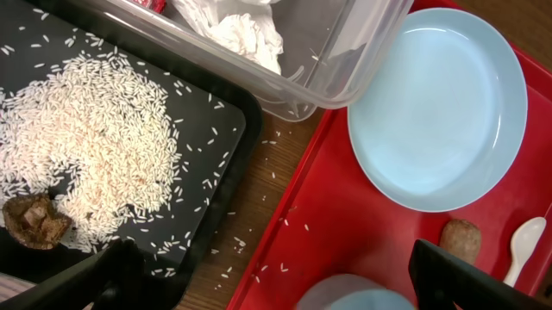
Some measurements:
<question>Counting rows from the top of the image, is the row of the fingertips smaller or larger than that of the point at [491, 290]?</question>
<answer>smaller</answer>
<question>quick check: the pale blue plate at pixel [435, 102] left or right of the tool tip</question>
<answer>right</answer>
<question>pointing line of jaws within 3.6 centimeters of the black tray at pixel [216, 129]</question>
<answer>nope</answer>
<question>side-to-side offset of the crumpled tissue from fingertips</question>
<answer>3.3 centimeters left</answer>
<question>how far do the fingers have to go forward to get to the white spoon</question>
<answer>approx. 15.5 centimeters</answer>
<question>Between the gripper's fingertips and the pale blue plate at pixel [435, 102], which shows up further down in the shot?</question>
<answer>the gripper's fingertips</answer>
